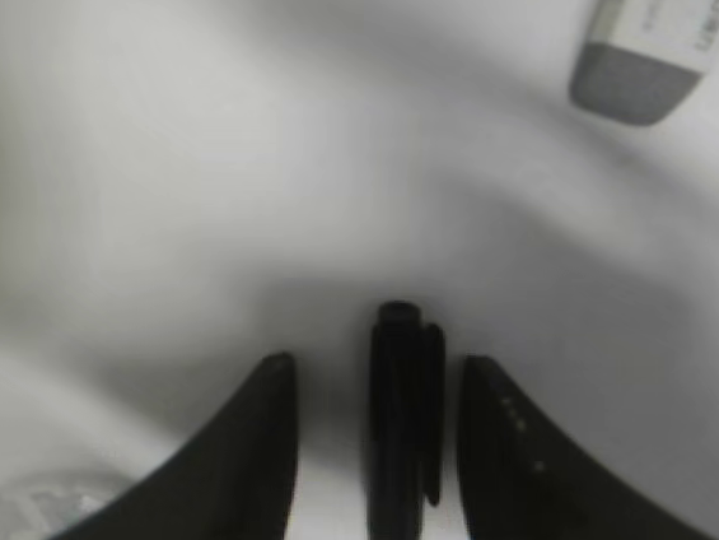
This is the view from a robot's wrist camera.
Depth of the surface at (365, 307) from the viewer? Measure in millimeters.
121
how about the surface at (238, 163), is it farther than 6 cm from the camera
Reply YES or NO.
YES
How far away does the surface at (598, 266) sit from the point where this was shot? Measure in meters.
0.117
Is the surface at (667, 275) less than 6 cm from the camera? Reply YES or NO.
NO
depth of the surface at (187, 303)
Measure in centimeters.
12.1
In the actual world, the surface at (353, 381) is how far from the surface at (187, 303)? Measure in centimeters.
3.6
